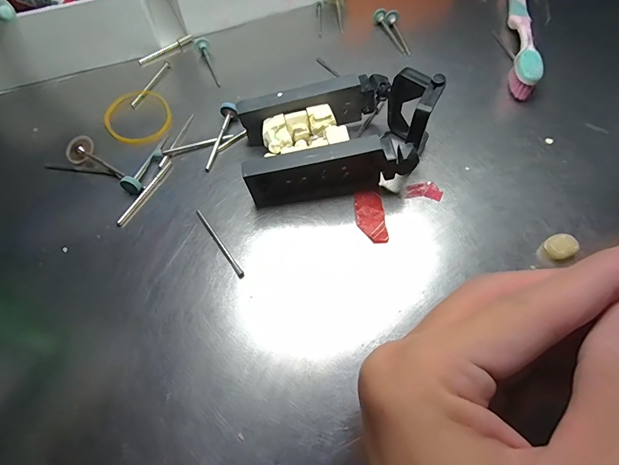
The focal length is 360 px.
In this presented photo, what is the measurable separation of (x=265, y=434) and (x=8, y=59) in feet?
1.06

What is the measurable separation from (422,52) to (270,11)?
0.438ft

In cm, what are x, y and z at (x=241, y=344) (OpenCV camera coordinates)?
(-6.2, 10.2, 33.0)

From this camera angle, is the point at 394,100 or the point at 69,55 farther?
the point at 69,55

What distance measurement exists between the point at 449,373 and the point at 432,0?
1.091 ft

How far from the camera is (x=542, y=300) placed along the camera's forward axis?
0.09 m

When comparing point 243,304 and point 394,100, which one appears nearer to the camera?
point 394,100

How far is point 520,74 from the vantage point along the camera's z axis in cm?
20.8

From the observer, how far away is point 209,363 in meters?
0.30

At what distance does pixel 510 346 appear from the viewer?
86 mm

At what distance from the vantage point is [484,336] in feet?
0.29

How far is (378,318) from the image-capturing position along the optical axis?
0.40 m

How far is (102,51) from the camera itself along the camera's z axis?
9.44 inches

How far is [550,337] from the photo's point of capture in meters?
0.09

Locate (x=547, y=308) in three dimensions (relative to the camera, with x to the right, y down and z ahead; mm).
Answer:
(59, 19, 90)

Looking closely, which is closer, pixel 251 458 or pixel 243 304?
pixel 251 458

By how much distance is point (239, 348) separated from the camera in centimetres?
32.7

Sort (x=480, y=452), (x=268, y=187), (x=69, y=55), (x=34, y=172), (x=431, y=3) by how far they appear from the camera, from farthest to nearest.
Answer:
1. (x=431, y=3)
2. (x=34, y=172)
3. (x=69, y=55)
4. (x=268, y=187)
5. (x=480, y=452)

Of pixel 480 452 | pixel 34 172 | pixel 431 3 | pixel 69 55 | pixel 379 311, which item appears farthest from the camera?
pixel 379 311

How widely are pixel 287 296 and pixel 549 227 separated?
258mm

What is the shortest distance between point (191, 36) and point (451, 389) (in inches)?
11.08

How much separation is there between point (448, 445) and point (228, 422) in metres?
0.26

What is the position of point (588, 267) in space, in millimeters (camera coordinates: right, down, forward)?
(75, 9, 97)
